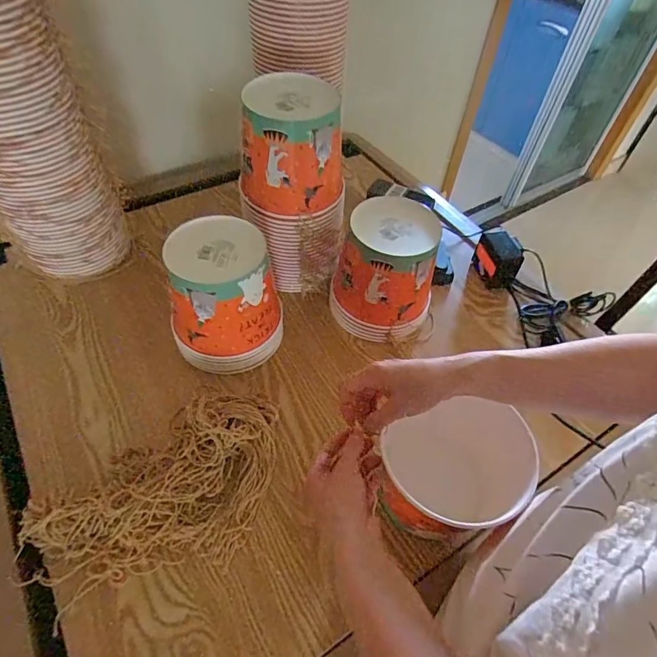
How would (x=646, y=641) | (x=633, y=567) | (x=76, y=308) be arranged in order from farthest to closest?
1. (x=76, y=308)
2. (x=633, y=567)
3. (x=646, y=641)

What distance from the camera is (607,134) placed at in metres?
2.213

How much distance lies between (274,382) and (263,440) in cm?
9.4

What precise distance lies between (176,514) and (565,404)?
434 millimetres

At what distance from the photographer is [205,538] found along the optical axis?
1.634ft

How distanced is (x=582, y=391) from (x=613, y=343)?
53 mm

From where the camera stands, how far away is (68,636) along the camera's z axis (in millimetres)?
439

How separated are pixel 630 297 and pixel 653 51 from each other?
1.583 meters

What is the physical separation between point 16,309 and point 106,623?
49.9 cm

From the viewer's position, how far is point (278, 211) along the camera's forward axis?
0.629 meters

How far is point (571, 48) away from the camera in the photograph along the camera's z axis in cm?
176.0

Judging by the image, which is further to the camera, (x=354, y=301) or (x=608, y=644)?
(x=354, y=301)

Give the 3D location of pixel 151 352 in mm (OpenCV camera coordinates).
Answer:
(-269, 36, 661)

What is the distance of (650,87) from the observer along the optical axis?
2191mm

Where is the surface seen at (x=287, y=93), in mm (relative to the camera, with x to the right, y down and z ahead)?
(-55, -312, 578)

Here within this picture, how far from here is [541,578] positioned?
12.07 inches

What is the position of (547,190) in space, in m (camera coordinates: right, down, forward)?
(1.182, -0.744, 2.349)

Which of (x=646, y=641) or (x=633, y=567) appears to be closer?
(x=646, y=641)

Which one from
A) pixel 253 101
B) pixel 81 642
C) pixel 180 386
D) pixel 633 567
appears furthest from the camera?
pixel 180 386

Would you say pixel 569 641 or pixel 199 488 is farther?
pixel 199 488

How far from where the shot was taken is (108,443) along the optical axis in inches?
22.18

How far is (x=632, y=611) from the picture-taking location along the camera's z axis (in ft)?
0.690

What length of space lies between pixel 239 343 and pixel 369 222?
0.249 m
